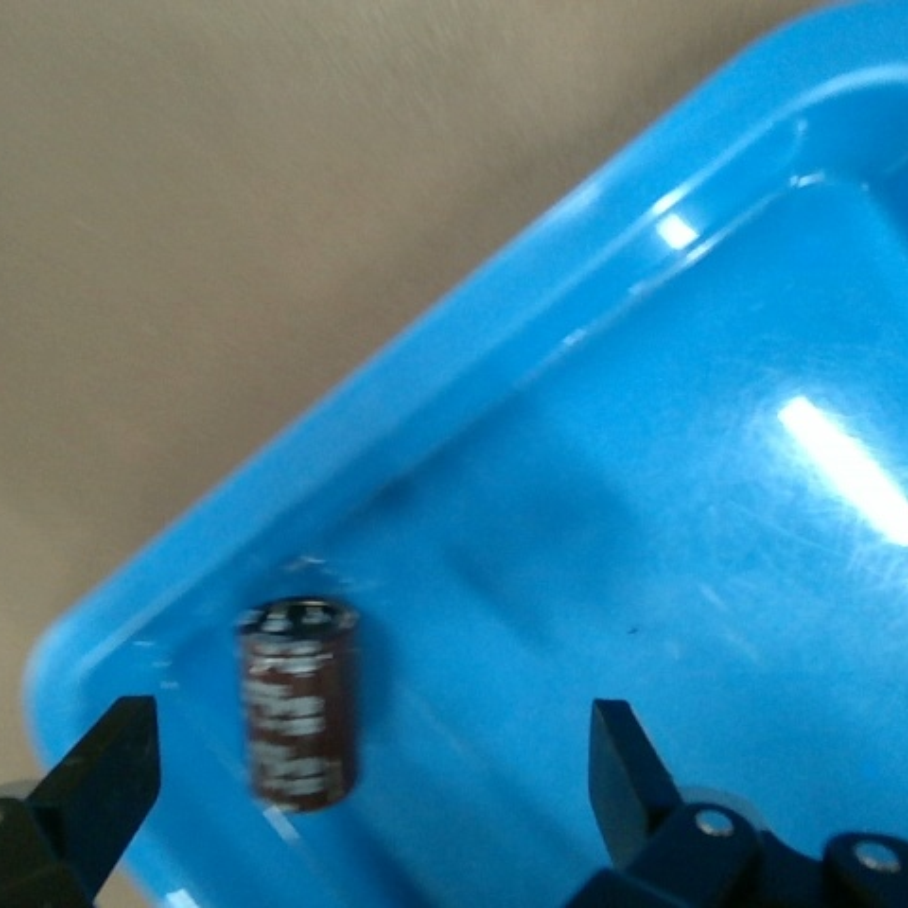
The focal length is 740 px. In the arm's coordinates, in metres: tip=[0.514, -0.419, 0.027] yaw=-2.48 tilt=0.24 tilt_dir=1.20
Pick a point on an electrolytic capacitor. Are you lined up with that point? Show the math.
Electrolytic capacitor: pixel (297, 702)
Spot straight below the gripper: (404, 673)
Error right in the picture ≈ -0.018 m
Error up in the picture ≈ 0.006 m (as if seen from straight overhead; perspective puts the point's pixel below the landing spot)
Picture right, in the arm's axes = (cos(yaw), sin(yaw)) = (cos(-2.48), sin(-2.48)) = (-0.789, -0.614)
Picture up, in the arm's axes = (-sin(yaw), cos(yaw)) = (0.614, -0.789)
Move = error right · picture right + error up · picture up = -0.018 · (-0.789, -0.614) + 0.006 · (0.614, -0.789) = (0.018, 0.006) m
Goal = tip + move = (0.514, -0.419) + (0.018, 0.006) = (0.532, -0.413) m
Length of the move = √(0.018² + 0.006²) = 0.019 m
Lined up (within 0.02 m)? 0.019 < 0.02, so yes
